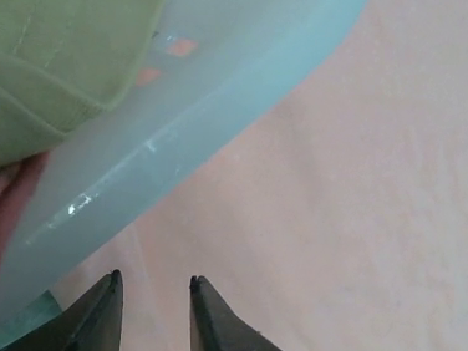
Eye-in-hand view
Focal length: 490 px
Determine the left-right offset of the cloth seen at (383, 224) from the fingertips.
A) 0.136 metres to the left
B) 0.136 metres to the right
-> B
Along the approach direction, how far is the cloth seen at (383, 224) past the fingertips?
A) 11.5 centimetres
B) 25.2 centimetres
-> A
